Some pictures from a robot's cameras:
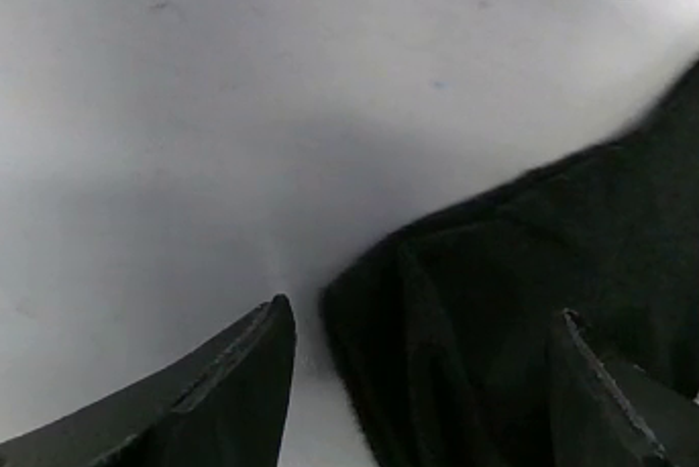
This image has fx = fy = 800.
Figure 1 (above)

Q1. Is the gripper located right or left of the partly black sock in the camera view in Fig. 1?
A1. left

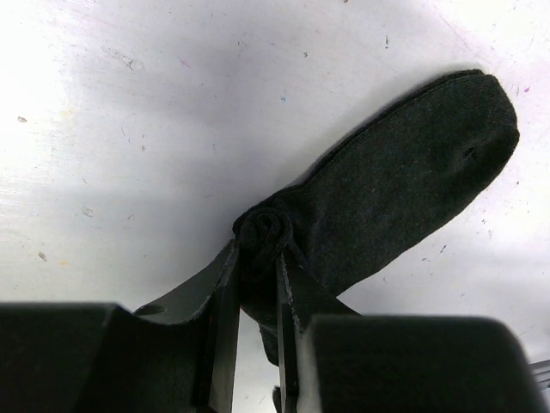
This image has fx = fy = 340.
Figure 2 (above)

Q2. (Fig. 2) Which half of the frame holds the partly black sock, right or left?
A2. right

